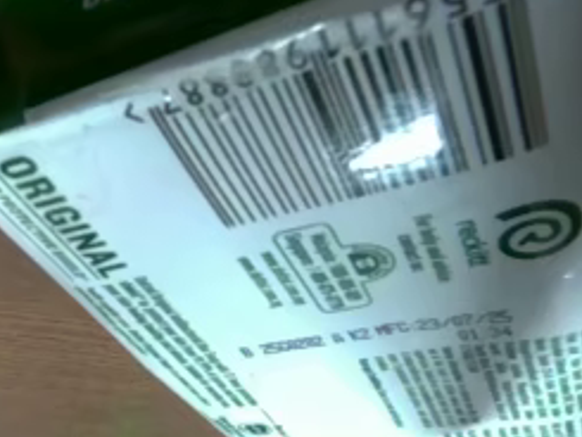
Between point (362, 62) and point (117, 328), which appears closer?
point (362, 62)

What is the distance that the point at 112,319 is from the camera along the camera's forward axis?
3.18 inches

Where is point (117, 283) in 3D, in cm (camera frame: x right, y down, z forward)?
(-1.7, 0.6, 7.5)

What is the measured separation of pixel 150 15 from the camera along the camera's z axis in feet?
0.190

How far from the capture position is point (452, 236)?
0.227 feet

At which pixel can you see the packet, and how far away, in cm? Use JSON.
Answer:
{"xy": [369, 217], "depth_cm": 6.7}

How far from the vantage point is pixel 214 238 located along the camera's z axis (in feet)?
0.226

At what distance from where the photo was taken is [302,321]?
80 millimetres

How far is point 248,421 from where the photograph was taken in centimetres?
10.0

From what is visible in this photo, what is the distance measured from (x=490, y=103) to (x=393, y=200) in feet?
0.037

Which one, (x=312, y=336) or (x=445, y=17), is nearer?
(x=445, y=17)

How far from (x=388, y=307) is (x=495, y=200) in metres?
0.017

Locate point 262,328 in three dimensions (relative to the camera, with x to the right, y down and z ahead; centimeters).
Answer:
(-0.3, 1.2, 8.2)

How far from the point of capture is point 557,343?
0.084m

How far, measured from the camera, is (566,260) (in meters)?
0.072

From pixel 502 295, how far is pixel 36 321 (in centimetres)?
9.1

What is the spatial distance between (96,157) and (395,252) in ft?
0.091
